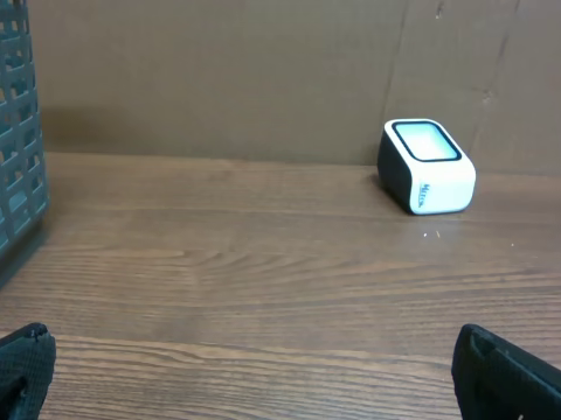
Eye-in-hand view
Does the point at (436, 215) lie farther from the camera than the point at (468, 316)? Answer in JSON.
Answer:
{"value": true}
closer one? the point at (538, 113) / the point at (185, 224)
Answer in JSON.
Answer:
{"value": "point at (185, 224)"}
Can you tell how far the point at (143, 166) is from the camera? Use cm. Answer in JSON.
Answer:
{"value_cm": 58.1}
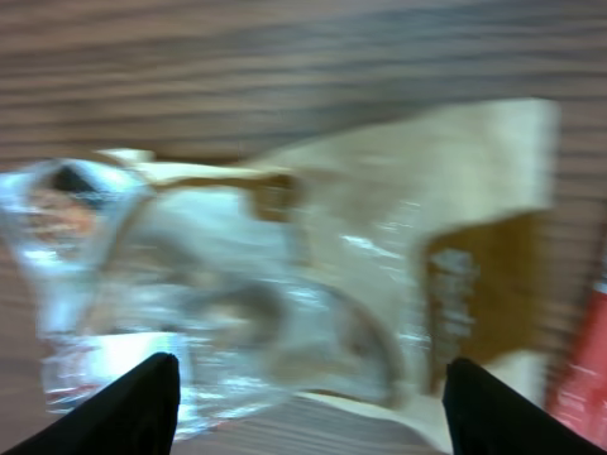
Can you tell how far the point at (239, 306) is from the camera? Use cm. Answer in JSON.
Answer:
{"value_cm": 20.0}
